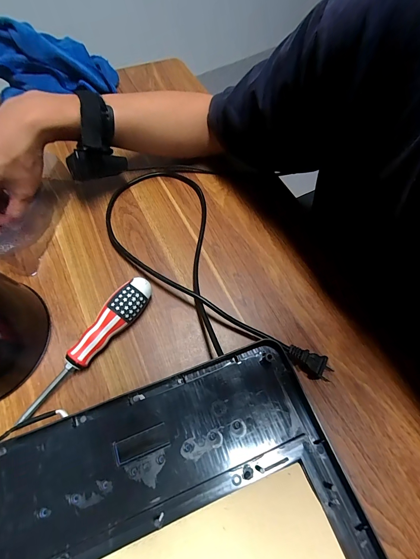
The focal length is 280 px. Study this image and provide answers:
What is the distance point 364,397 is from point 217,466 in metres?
0.188

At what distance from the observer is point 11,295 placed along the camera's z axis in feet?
0.956

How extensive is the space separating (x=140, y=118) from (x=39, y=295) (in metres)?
0.252

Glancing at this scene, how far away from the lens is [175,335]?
0.320 m

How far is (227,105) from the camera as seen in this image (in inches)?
13.08

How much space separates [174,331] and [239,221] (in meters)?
0.186

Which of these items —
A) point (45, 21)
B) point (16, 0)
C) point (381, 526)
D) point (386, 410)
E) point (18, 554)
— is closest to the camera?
point (18, 554)

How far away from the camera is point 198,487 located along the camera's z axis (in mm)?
203

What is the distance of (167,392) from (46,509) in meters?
0.113

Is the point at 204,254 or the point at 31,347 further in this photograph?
the point at 204,254

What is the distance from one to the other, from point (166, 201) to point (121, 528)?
0.367 meters

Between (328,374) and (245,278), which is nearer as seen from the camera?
(328,374)

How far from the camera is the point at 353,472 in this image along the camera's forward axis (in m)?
0.267

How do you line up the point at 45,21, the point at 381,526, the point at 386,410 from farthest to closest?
the point at 45,21 > the point at 386,410 > the point at 381,526

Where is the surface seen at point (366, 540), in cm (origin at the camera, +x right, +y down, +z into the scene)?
(11.3, 18.9, 19.3)

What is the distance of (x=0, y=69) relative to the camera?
447 millimetres

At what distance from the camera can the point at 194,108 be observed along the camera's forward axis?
0.379 metres

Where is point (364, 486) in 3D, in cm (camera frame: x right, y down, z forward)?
(15.0, 20.2, 26.3)

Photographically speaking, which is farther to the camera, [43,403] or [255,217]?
[255,217]

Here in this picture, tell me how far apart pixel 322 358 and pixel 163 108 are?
0.361 meters

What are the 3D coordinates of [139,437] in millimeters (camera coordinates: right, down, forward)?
(-57, 129, 221)

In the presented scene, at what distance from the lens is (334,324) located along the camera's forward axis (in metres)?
0.336

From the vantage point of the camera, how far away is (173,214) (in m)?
0.404
